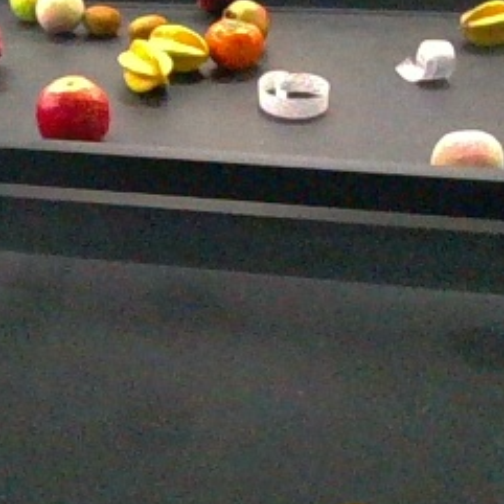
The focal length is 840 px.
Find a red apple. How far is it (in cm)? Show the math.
Location: (72, 103)
Edge pixels: (36, 106), (109, 109)
Size in the image = √((109 - 36)² + (109 - 106)²) = 73 px
True size ≈ 9.4 cm
Depth = focal length × true size / size in the image = 840 × 9.4 / 73 = 108.2 cm
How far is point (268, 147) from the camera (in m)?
1.085
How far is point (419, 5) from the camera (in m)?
1.509
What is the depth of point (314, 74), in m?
1.283
